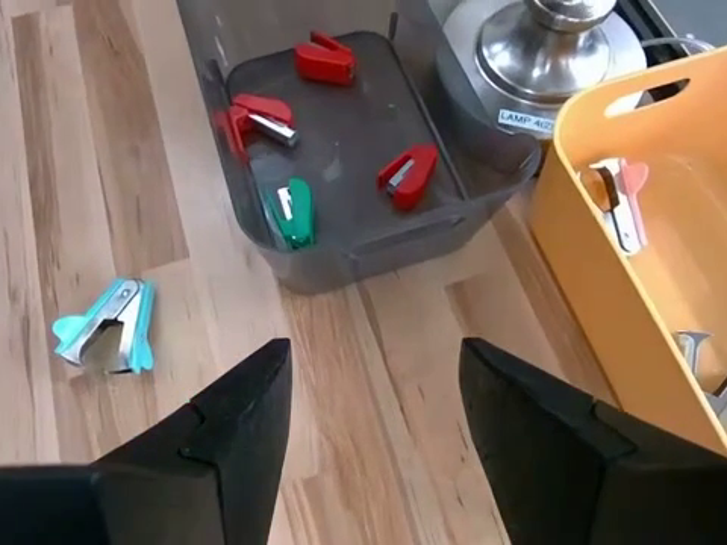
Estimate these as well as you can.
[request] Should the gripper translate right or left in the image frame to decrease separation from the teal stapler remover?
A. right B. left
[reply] B.
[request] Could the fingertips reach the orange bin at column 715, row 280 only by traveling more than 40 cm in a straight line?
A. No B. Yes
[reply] A.
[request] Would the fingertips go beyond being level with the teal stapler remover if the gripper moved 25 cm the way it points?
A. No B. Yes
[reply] B.
